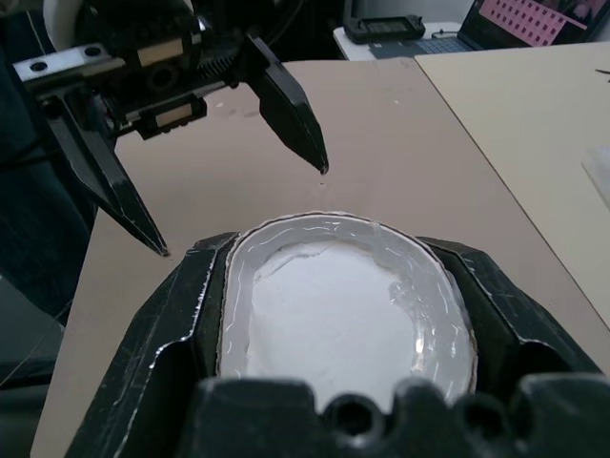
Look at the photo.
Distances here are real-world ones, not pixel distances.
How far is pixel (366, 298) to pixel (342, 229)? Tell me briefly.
I'd say 1.9cm.
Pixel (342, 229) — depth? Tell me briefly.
It's 9.8cm away.
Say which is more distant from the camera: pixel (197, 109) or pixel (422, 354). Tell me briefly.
Pixel (197, 109).
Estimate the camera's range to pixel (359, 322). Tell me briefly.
Pixel (359, 322) sits about 8.4cm away.
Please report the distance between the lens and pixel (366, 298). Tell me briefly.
Depth: 8.8cm.
